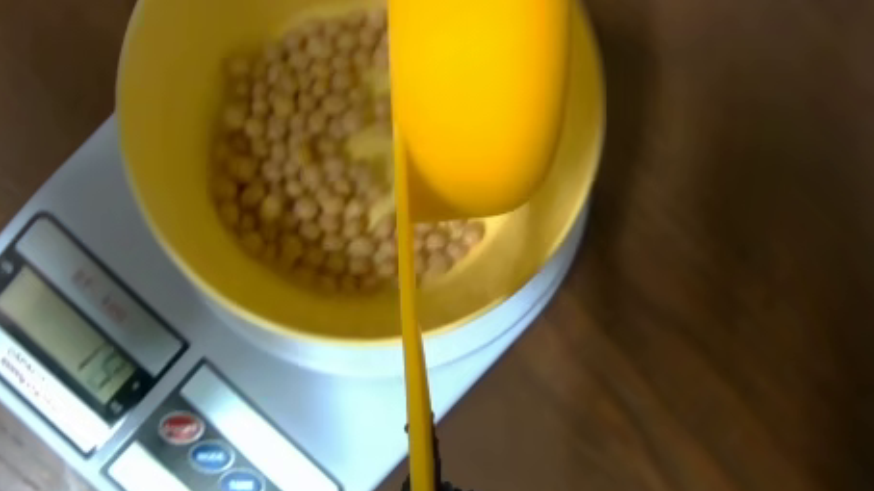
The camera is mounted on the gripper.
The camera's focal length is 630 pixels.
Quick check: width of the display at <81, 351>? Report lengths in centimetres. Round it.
2
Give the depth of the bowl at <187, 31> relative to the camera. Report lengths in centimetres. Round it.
16
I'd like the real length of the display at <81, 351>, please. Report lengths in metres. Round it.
0.05
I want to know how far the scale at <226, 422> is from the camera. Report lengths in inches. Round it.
8
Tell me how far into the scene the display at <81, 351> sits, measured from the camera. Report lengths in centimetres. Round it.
21
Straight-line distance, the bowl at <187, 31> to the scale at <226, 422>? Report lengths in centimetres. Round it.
12
